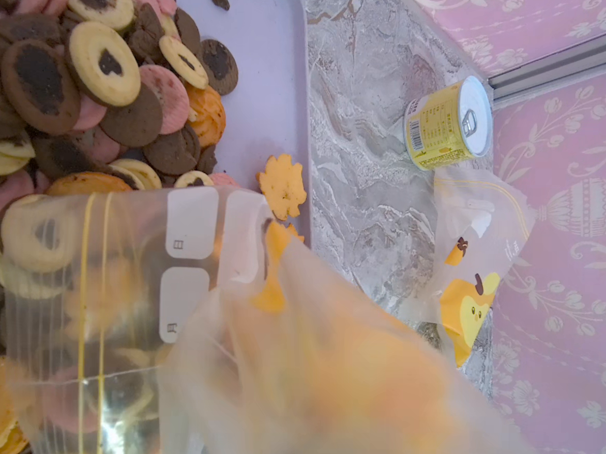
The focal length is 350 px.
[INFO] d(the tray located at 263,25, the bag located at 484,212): 27.8 centimeters
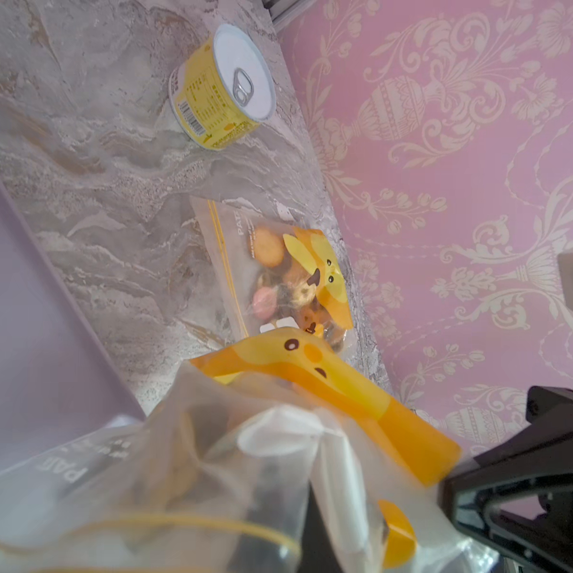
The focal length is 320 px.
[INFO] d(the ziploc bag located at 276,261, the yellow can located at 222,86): 15.1 centimeters
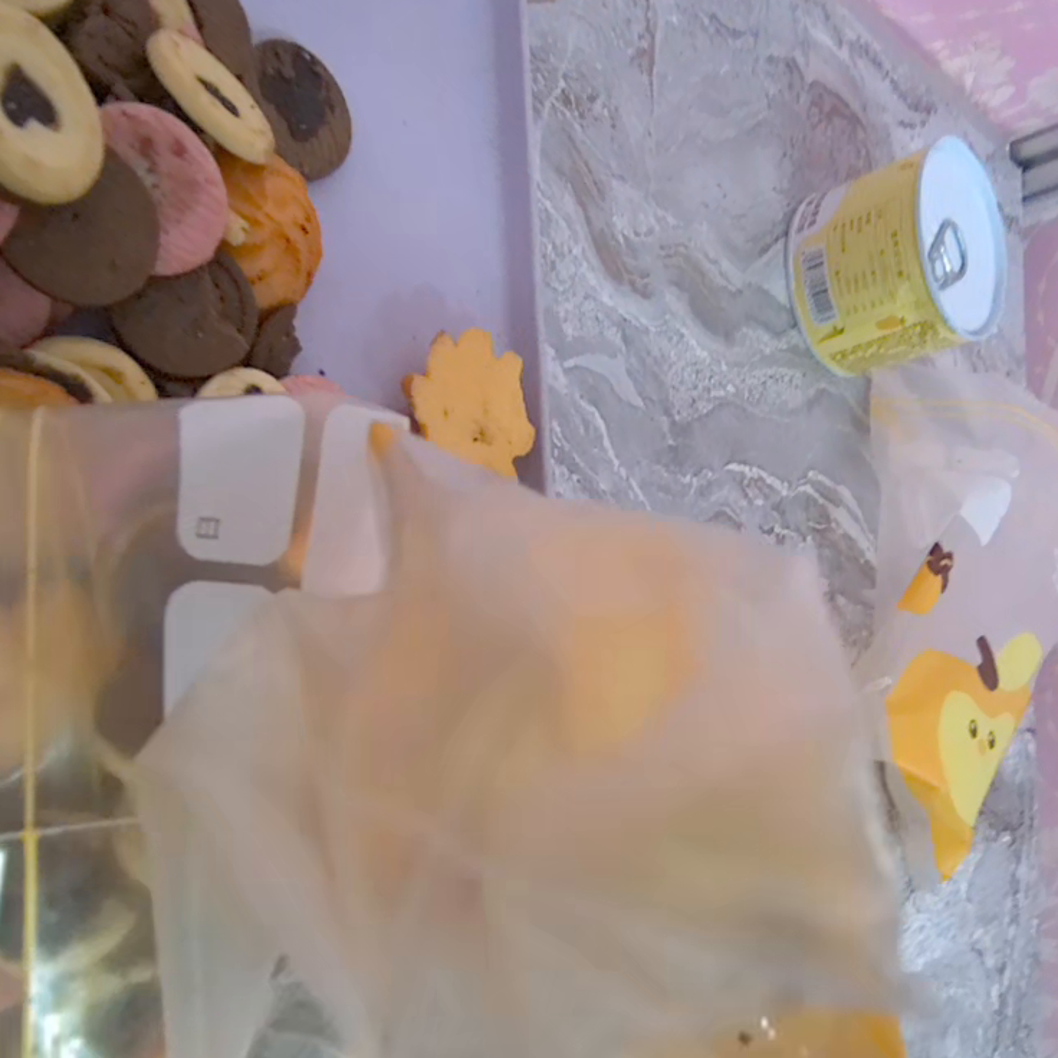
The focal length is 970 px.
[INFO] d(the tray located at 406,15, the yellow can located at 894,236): 19.8 centimeters
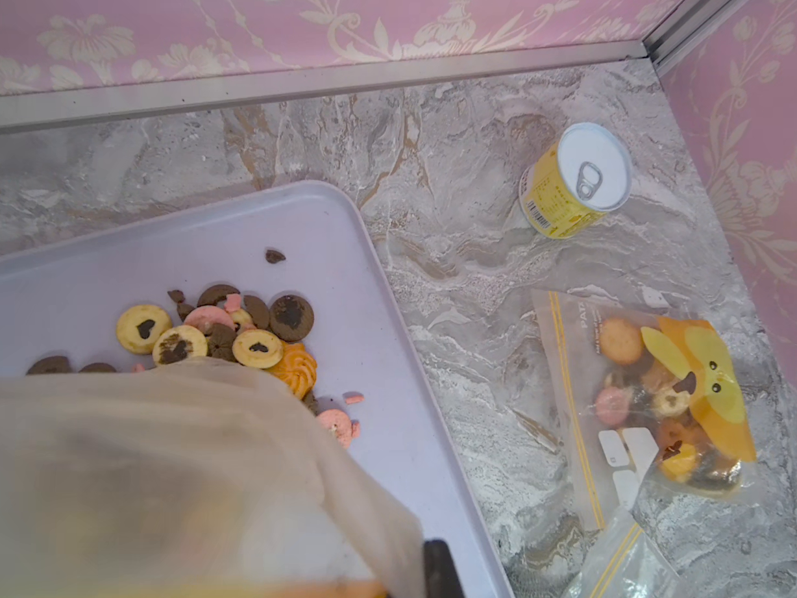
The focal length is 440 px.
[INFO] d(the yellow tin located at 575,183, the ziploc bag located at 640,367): 16.1 centimeters
